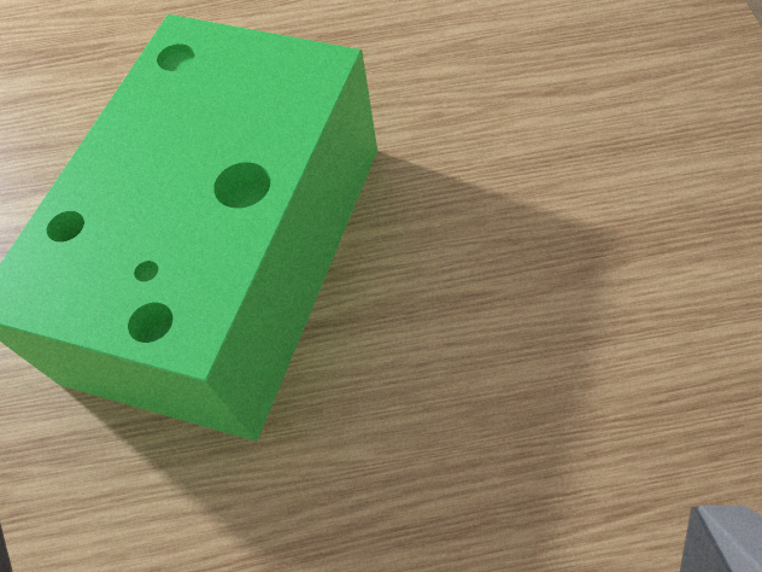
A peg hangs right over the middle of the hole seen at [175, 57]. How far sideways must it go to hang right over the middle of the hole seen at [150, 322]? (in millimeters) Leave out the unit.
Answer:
131
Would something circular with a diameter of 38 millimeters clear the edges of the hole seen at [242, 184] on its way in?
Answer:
no
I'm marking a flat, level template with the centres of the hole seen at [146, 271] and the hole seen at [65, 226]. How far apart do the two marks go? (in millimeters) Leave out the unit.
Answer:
41
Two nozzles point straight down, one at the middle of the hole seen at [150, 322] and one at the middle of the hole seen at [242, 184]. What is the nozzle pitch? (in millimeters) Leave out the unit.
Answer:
64
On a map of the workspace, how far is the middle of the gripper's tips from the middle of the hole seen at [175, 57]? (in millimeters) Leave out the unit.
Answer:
248
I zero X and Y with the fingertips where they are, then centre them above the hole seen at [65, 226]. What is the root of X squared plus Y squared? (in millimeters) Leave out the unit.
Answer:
189
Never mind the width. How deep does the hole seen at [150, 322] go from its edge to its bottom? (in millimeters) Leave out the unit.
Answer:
15
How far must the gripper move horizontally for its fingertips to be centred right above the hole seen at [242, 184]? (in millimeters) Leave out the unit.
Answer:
167
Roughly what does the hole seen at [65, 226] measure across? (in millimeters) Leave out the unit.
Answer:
14
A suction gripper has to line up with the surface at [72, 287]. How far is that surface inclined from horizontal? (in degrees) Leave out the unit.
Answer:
0
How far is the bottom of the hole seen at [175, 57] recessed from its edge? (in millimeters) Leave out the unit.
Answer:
5
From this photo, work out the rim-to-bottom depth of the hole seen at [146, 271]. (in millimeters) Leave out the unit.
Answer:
5
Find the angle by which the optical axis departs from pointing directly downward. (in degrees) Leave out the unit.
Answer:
30
